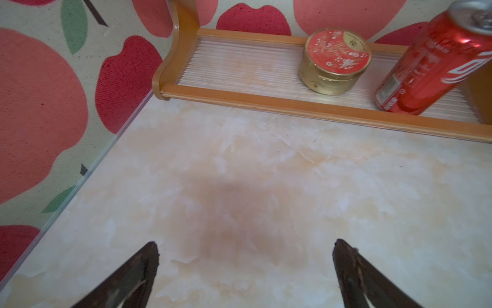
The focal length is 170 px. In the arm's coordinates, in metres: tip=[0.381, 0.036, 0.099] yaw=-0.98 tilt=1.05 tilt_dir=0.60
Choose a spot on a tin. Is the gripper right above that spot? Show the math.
Tin: at (335, 61)
Spot straight below the gripper: (244, 258)
Error right in the picture ≈ 0.135 m
Error up in the picture ≈ 0.228 m
Picture right, in the arm's axes = (cos(yaw), sin(yaw)) = (cos(-0.98), sin(-0.98)) = (0.557, -0.830)
Picture up, in the arm's axes = (-sin(yaw), cos(yaw)) = (0.830, 0.557)
Move = error right × picture right + error up × picture up = 0.135 × (0.557, -0.830) + 0.228 × (0.830, 0.557) = (0.264, 0.015) m
New position = tip + move = (0.381, 0.036) + (0.264, 0.015) = (0.645, 0.051) m
Length of the move = √(0.264² + 0.015²) = 0.264 m
Lined up (within 0.02 m)? 0.264 ≥ 0.02, so no
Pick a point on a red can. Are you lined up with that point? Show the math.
Red can: at (436, 61)
Spot straight below the gripper: (244, 258)
Error right in the picture ≈ 0.202 m
Error up in the picture ≈ 0.159 m
Picture right, in the arm's axes = (cos(yaw), sin(yaw)) = (cos(-0.98), sin(-0.98)) = (0.557, -0.830)
Picture up, in the arm's axes = (-sin(yaw), cos(yaw)) = (0.830, 0.557)
Move = error right × picture right + error up × picture up = 0.202 × (0.557, -0.830) + 0.159 × (0.830, 0.557) = (0.244, -0.079) m
New position = tip + move = (0.381, 0.036) + (0.244, -0.079) = (0.625, -0.043) m
Length of the move = √(0.244² + (-0.079)²) = 0.256 m
Lined up (within 0.02 m)? 0.256 ≥ 0.02, so no
